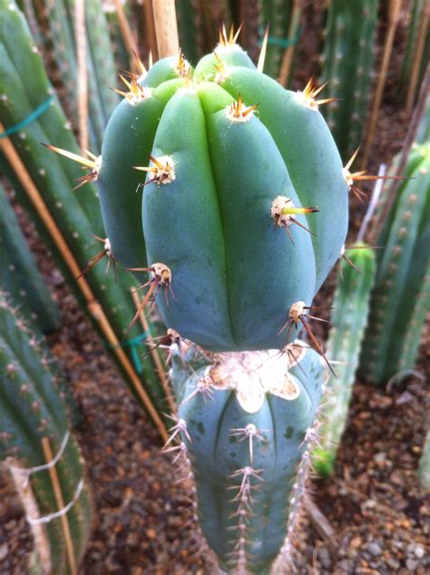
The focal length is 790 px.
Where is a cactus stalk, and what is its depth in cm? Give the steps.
Position in the image: (345, 349)
Endpoints: (325, 476), (361, 244)
Span in the image = sqrt((361 - 325)^2 + (476 - 244)^2) = 235 px
Physical span ≈ 18.4 cm
Depth = focal length * physical span / span in the image = 790 * 18.4 / 235 = 61.9 cm
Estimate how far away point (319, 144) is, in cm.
35.6
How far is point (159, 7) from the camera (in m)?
0.38
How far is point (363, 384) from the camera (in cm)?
70.7
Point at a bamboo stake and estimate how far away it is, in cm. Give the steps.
Position in the image: (60, 502)
Endpoints: (43, 437), (74, 573)
Span in the image = sqrt((74 - 43)^2 + (573 - 437)^2) = 139 px
Physical span ≈ 9.5 cm
Depth = focal length * physical span / span in the image = 790 * 9.5 / 139 = 54.0 cm
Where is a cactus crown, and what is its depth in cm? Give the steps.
Position in the image: (222, 197)
Endpoints: (181, 53), (258, 349)
Span in the image = sqrt((258 - 181)^2 + (349 - 53)^2) = 306 px
Physical span ≈ 13.7 cm
Depth = focal length * physical span / span in the image = 790 * 13.7 / 306 = 35.4 cm
